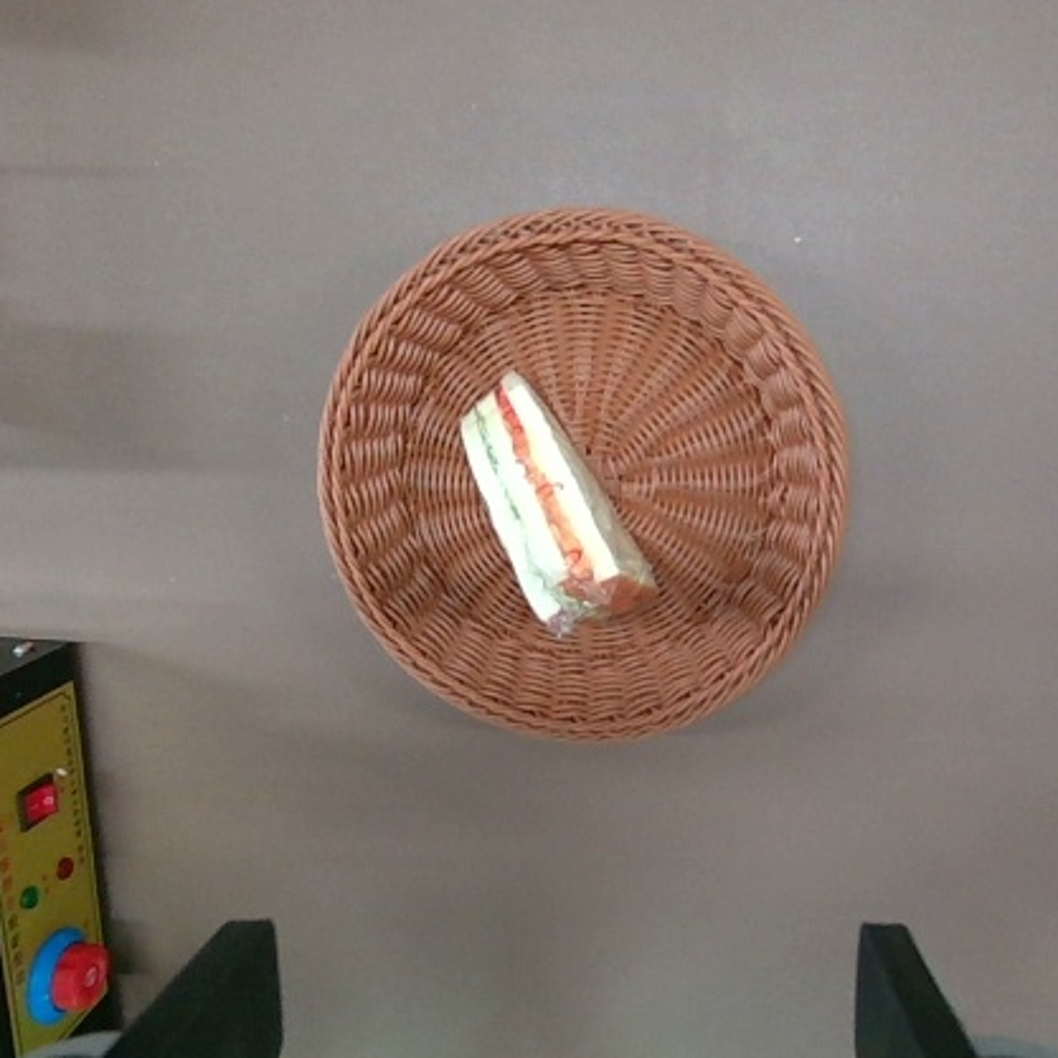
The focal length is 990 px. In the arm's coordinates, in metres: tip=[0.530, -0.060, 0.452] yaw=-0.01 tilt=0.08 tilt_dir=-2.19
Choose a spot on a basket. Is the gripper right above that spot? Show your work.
Basket: pixel (734, 384)
Going straight down, the gripper lands at: (658, 540)
Gap right in the image ≈ 0.044 m
Gap up in the image ≈ 0.090 m
Image right, in the arm's axes = (cos(yaw), sin(yaw)) = (cos(-0.01), sin(-0.01)) = (1.000, -0.010)
Image up, in the arm's axes = (-sin(yaw), cos(yaw)) = (0.010, 1.000)
Move = gap right × image right + gap up × image up = 0.044 × (1.000, -0.010) + 0.090 × (0.010, 1.000) = (0.045, 0.090) m
New position = tip + move = (0.530, -0.060) + (0.045, 0.090) = (0.575, 0.030) m
Distance to move = √(0.045² + 0.090²) = 0.101 m
Lined up (within 0.02 m)? 0.101 ≥ 0.02, so no
